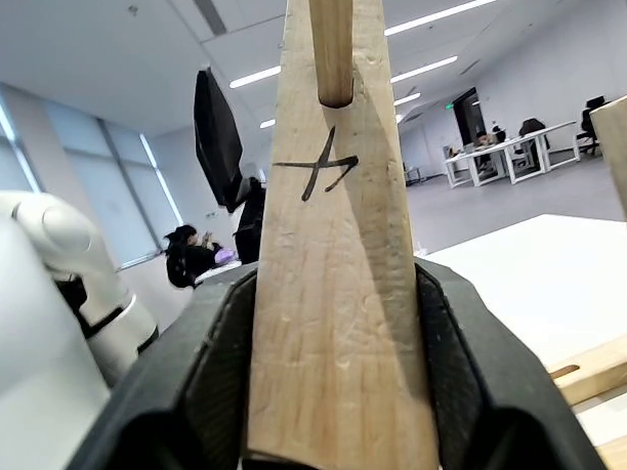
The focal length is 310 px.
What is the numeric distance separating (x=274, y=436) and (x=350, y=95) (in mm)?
97

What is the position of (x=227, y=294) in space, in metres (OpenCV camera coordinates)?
(-0.019, 0.014, 0.071)

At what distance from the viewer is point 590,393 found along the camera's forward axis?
0.24m

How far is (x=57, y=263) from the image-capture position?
295 millimetres

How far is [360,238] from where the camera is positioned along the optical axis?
0.271 feet

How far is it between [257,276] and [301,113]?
55 millimetres

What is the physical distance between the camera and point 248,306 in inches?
3.06

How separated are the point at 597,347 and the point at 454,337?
331 millimetres

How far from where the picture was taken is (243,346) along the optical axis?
7.3 cm

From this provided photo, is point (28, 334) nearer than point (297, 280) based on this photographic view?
No

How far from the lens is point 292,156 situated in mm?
96

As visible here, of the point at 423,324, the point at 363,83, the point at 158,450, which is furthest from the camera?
the point at 363,83

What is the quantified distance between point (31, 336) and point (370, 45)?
0.968 feet

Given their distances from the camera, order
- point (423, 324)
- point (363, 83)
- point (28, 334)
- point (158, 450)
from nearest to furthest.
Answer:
point (158, 450) → point (423, 324) → point (363, 83) → point (28, 334)

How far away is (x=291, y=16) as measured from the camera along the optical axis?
0.12 metres

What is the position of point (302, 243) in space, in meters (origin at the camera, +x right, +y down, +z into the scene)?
(-0.003, 0.002, 0.084)

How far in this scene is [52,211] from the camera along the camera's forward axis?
0.30 metres

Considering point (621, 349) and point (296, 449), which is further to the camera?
point (621, 349)

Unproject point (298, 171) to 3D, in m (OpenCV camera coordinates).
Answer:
(-0.004, -0.019, 0.094)

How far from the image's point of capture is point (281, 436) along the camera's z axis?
0.07m

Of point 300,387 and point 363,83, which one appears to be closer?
point 300,387

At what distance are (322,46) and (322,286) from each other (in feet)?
0.22

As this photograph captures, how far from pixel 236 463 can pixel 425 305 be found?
55mm
